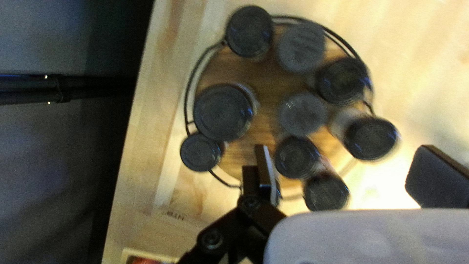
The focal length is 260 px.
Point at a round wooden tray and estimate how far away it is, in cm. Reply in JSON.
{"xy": [274, 82], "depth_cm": 33.9}
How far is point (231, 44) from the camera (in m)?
0.232
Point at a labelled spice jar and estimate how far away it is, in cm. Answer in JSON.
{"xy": [367, 134], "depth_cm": 23.3}
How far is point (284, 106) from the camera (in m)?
0.234
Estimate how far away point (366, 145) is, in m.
0.236
